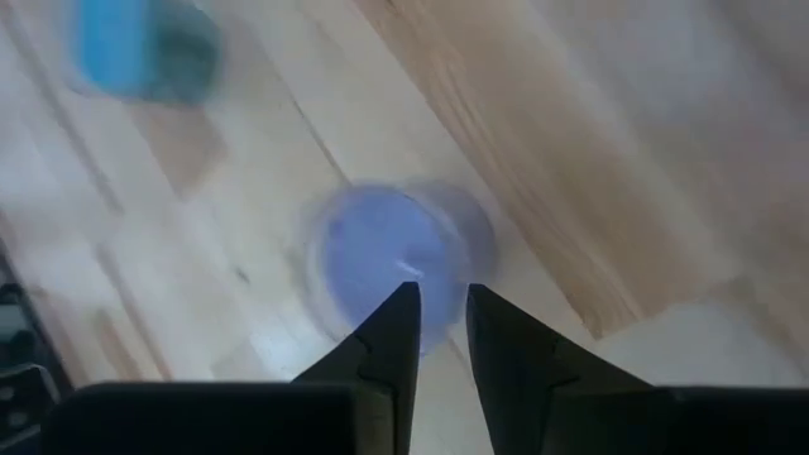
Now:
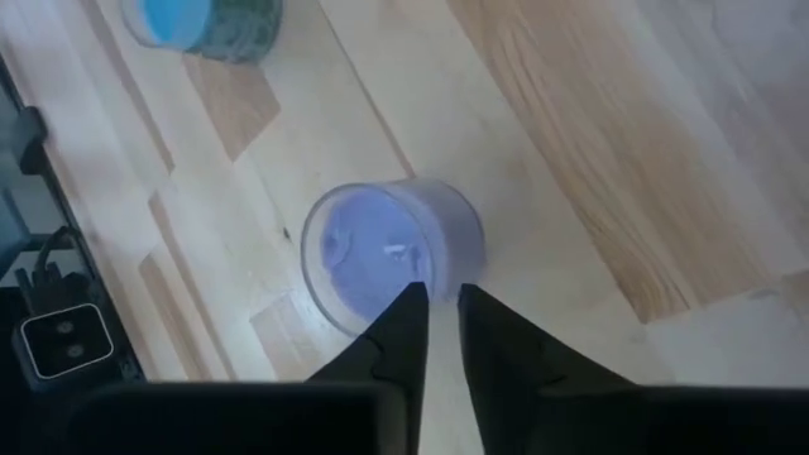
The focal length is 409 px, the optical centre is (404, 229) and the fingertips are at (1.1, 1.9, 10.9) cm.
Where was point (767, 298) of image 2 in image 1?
[705, 305]
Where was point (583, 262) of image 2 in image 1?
[535, 284]
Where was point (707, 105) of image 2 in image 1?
[635, 131]
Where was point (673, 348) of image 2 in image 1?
[626, 361]
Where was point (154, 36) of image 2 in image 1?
[88, 85]
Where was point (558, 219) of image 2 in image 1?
[507, 244]
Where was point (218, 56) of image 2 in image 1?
[158, 101]
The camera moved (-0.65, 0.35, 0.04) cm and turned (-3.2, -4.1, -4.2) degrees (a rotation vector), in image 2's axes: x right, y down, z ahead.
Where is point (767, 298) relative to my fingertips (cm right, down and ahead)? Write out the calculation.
Match in image 1: (705, 305)
Lens distortion: small
Corrected for the turn = (705, 305) rotated by (3.2, 4.1, 4.2) degrees = (743, 309)
Disparity in x = 743 - 767 = -24 px
Pixels from centre = 743 - 404 = 339 px
Depth = (focal length * move right - pixels from centre * move ahead) / disparity = (409 * (-0.65) - 339 * 0.04) / (-24) = (-265.85 - 13.56) / (-24) = -279.41 / (-24) = 11.6 cm
Right of the camera = (x - centre x) * depth / focal length = (767 - 404) * 11.6 / 409 = 10.3 cm
Down from the camera = (y - centre y) * depth / focal length = (298 - 229) * 11.6 / 409 = 2.0 cm
Offset = (right, down, depth) - fingertips = (10.3, 2.0, 11.6) - (1.1, 1.9, 10.9) = (9.2, 0.1, 0.7) cm
Between the fingers? no
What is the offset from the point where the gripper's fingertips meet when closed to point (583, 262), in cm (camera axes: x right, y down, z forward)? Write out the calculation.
Match in image 1: (535, 284)
Lens distortion: small
Corrected for the turn = (535, 284) rotated by (3.2, 4.1, 4.2) degrees = (563, 273)
Disparity in x = 563 - 583 = -20 px
Pixels from centre = 563 - 404 = 159 px
Depth = (focal length * move right - pixels from centre * move ahead) / disparity = (409 * (-0.65) - 159 * 0.04) / (-20) = (-265.85 - 6.36) / (-20) = -272.21 / (-20) = 13.6 cm
Right of the camera = (x - centre x) * depth / focal length = (583 - 404) * 13.6 / 409 = 6.0 cm
Down from the camera = (y - centre y) * depth / focal length = (262 - 229) * 13.6 / 409 = 1.1 cm
Offset = (right, down, depth) - fingertips = (6.0, 1.1, 13.6) - (1.1, 1.9, 10.9) = (4.9, -0.8, 2.7) cm
Between the fingers? no
